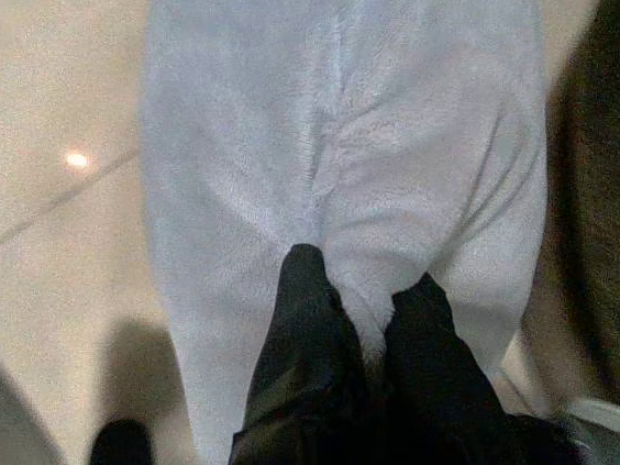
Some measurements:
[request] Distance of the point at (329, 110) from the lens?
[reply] As far as I can tell, the point at (329, 110) is 10.5 cm from the camera.
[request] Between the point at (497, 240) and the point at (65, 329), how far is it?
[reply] As the crow flies, the point at (65, 329) to the point at (497, 240) is 55.1 cm.
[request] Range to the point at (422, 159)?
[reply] The z-distance from the camera to the point at (422, 159) is 9.3 cm.
